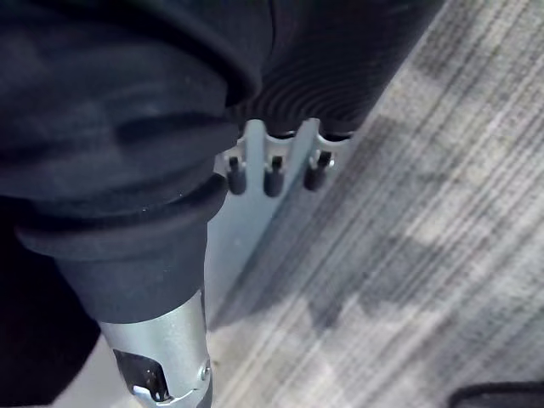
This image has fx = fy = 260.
* **the surface at (x=458, y=137) to the surface at (x=503, y=130) dist (mm):** 35
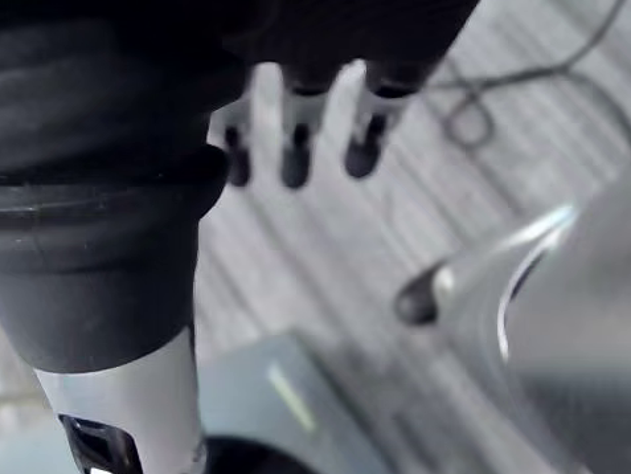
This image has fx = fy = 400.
* **the surface at (x=558, y=183) to the surface at (x=602, y=426) dist (mm):** 486
